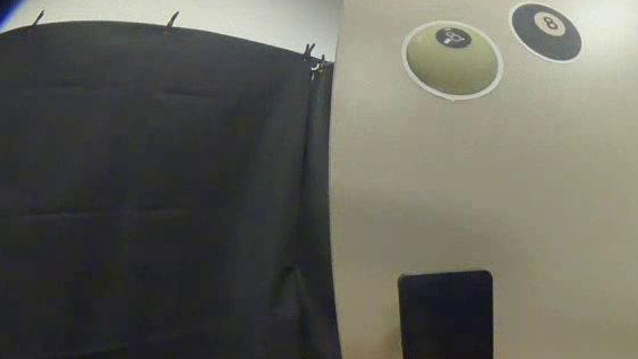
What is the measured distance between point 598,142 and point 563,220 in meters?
0.053

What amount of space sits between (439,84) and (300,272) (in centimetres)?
69.4

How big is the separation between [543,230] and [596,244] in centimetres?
3.3

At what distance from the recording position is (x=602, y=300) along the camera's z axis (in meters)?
0.124

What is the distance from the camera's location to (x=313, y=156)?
0.834 m

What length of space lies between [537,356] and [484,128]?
0.399 feet

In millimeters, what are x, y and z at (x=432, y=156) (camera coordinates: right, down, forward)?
(45, -11, 143)

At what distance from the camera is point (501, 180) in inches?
5.47

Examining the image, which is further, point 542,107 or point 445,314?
point 542,107

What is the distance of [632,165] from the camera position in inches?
5.37

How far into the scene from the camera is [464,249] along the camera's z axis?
0.134m

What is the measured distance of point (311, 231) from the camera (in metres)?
0.789

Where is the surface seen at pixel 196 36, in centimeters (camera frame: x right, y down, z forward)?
(-34.9, -42.2, 83.4)

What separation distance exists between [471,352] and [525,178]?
0.089 m

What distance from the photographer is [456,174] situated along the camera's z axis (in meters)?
0.141

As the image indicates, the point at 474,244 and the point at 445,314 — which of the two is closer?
the point at 445,314

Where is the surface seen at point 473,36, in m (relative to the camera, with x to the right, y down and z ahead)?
(0.065, -0.083, 0.155)

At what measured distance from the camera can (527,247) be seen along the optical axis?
5.21 inches

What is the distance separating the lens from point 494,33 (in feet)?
0.510

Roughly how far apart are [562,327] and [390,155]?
0.119 m
